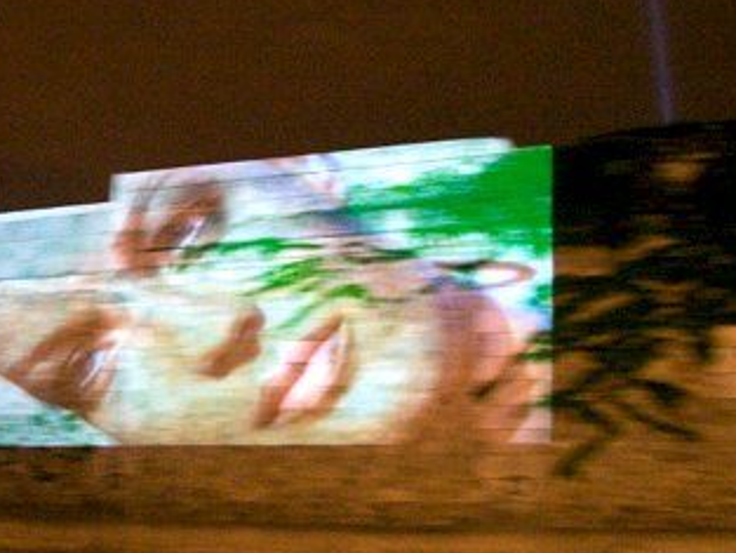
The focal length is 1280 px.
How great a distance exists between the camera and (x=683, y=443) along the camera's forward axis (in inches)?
528

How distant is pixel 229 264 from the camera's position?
15.9 metres

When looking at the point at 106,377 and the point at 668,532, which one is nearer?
the point at 668,532

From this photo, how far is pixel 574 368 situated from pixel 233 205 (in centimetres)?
471

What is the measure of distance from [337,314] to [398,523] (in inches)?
100

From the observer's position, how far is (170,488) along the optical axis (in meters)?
15.8

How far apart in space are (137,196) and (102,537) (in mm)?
4422

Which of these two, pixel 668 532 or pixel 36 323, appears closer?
pixel 668 532

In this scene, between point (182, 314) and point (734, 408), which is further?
point (182, 314)

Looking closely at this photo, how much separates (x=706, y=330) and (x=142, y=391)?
22.9ft

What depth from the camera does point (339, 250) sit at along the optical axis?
15293 mm

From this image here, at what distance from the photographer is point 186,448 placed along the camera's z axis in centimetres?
1585

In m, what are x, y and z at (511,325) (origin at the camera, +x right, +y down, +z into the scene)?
(1.56, 0.54, 14.32)

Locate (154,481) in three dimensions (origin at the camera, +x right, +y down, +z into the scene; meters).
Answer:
(-2.69, 2.58, 15.93)

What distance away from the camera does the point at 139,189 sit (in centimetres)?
1660

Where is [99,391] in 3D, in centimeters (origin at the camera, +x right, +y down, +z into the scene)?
(-353, 152, 1663)

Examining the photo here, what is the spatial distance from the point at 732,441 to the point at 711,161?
115 inches

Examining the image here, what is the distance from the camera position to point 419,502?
14323mm

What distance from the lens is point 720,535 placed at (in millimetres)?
13002

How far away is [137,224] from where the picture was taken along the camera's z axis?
16582mm

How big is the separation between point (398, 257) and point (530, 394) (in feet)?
7.26
